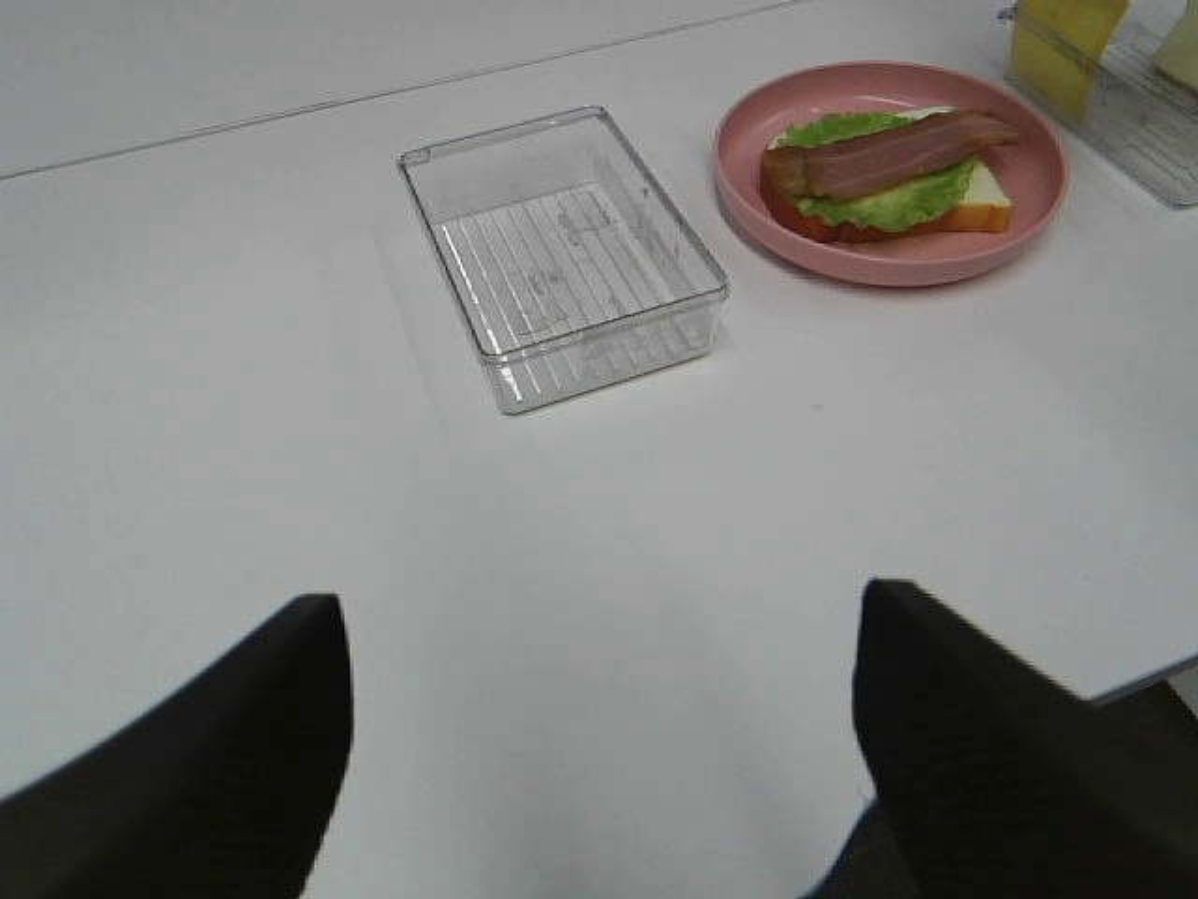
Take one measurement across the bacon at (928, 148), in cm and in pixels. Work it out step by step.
Real size ≈ 15.3 cm
Opposite edges: (772, 182), (1016, 129)
Size in the image = √((1016 - 772)² + (182 - 129)²) = 250 px
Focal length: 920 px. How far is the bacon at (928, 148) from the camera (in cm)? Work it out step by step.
Distance from the camera = focal length × real size / size in the image = 920 × 15.3 / 250 = 56.3 cm
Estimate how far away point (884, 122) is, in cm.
58.6
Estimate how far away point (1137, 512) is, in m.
0.422
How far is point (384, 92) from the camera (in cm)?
69.1
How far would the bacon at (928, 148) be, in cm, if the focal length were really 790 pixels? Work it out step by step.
Distance from the camera = focal length × real size / size in the image = 790 × 15.3 / 250 = 48.3 cm
